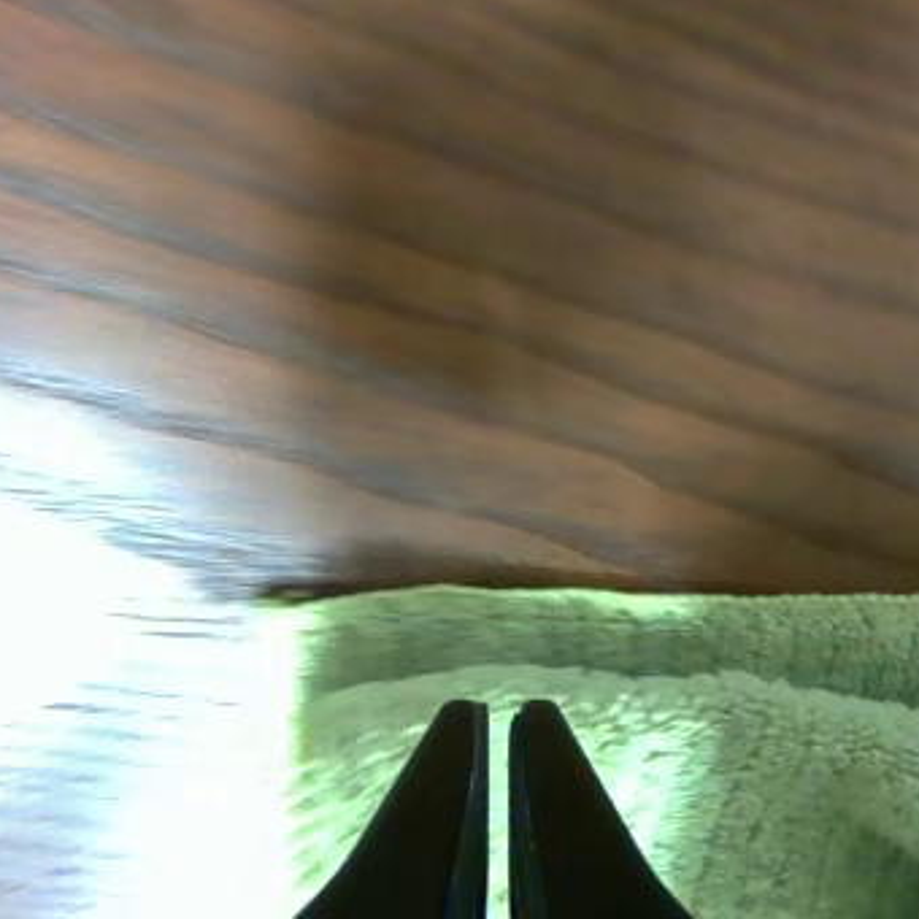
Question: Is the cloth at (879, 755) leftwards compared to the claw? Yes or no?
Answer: No

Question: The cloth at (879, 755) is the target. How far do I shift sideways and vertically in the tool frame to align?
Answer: Right by 64 mm / down by 39 mm

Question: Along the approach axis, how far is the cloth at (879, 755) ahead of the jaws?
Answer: About 35 mm

